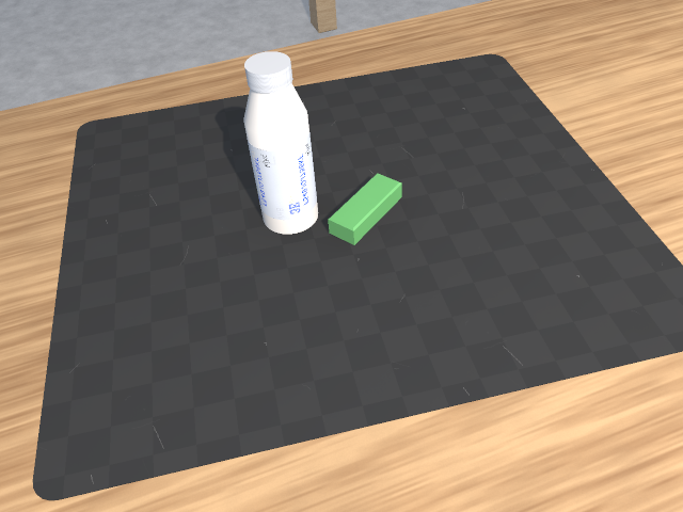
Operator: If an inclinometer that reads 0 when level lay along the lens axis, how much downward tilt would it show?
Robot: 46 degrees
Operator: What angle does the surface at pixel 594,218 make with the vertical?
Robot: 90 degrees
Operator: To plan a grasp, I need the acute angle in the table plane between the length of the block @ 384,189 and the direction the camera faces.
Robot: 40 degrees
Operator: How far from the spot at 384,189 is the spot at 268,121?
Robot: 11.7 cm
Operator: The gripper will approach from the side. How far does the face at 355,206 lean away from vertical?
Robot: 90 degrees
